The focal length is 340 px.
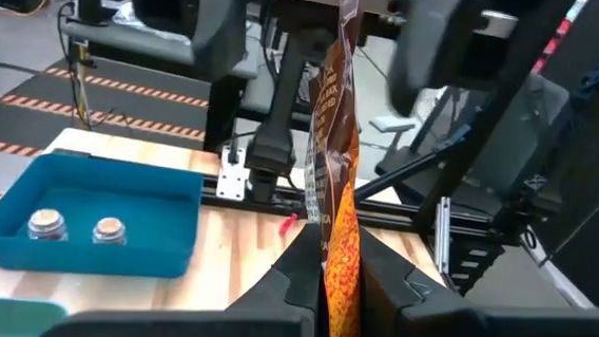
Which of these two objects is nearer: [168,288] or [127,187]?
[168,288]

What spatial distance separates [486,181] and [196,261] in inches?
58.14

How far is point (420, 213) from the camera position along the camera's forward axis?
738mm

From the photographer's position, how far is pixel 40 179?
1.770ft

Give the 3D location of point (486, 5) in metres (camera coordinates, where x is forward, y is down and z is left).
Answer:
(0.140, -0.067, -0.077)

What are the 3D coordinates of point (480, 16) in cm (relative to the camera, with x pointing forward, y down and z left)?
(13.9, -6.2, -7.4)

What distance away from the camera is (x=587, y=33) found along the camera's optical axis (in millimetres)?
2275

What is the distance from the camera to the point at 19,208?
487 millimetres

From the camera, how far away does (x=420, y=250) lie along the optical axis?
711 mm

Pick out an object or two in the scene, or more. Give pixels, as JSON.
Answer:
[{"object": "blue tray", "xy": [95, 213]}]

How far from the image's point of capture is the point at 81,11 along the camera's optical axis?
2.809ft

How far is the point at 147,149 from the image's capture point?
725 millimetres

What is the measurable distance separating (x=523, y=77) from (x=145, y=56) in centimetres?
82.2

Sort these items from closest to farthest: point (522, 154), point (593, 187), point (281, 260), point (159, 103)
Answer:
point (281, 260) → point (522, 154) → point (593, 187) → point (159, 103)

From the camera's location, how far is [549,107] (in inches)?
55.74

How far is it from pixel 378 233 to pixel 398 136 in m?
1.104

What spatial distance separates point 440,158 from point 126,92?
274.8 cm

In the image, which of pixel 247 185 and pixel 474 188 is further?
pixel 474 188
